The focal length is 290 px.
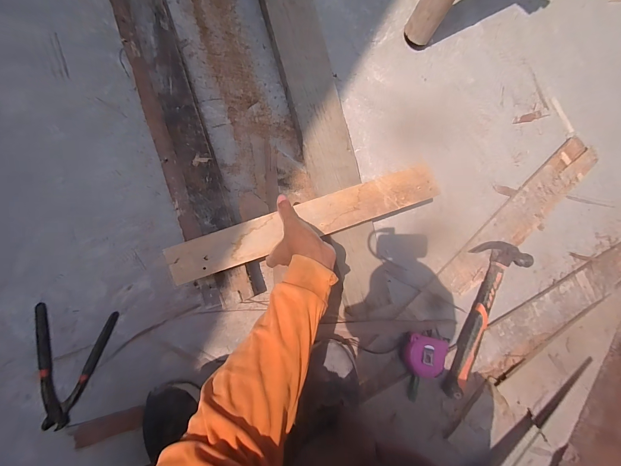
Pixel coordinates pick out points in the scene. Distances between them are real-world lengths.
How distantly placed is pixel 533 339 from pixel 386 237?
375 mm

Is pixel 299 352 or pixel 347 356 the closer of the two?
pixel 299 352

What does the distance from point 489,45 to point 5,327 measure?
3.584 feet

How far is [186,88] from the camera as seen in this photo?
493mm

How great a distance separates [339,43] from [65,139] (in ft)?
1.784

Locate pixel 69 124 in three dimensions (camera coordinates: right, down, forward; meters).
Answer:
(-0.436, -0.196, 0.521)

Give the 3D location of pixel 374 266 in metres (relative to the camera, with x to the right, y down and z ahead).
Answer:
(0.119, 0.062, 0.538)

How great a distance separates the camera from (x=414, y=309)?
0.585 metres

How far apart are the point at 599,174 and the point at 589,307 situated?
301 mm

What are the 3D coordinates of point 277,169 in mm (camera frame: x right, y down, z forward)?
(-64, -122, 554)

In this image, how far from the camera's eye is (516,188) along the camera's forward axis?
0.619 meters

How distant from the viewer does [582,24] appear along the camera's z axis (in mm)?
642

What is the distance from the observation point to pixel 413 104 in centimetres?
59.6

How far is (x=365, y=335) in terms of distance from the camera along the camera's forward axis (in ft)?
1.910

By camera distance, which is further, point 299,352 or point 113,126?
point 113,126

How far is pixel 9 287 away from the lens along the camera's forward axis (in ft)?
1.693

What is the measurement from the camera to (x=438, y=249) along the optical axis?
598 millimetres

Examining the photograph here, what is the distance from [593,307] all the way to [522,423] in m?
0.288

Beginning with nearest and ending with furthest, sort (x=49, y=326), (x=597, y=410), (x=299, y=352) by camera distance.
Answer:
(x=299, y=352)
(x=49, y=326)
(x=597, y=410)

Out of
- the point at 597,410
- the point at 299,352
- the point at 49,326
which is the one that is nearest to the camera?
the point at 299,352

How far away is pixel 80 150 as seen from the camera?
524 millimetres

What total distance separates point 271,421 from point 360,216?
0.319 m

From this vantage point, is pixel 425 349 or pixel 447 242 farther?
pixel 447 242
